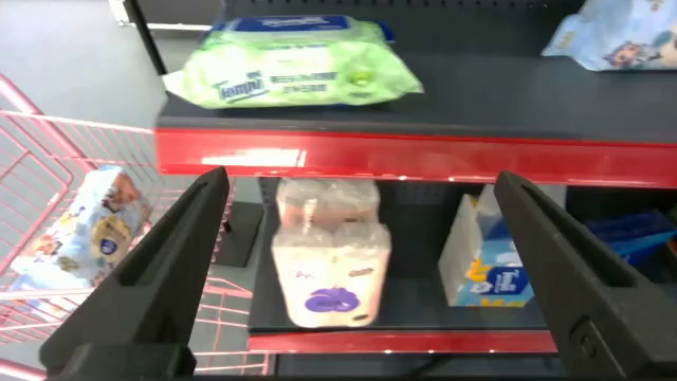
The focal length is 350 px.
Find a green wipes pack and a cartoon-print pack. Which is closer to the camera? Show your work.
Green wipes pack: at (291, 65), depth ≈ 26.0 cm
Cartoon-print pack: at (91, 229), depth ≈ 53.3 cm
Depths: 26.0 < 53.3
Closer: green wipes pack
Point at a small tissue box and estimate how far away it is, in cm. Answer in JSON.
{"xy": [481, 264], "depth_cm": 50.9}
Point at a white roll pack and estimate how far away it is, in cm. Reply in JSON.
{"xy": [330, 264], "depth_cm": 46.4}
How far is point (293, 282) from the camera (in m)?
0.485
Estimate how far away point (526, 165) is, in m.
0.289
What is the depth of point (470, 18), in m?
0.452
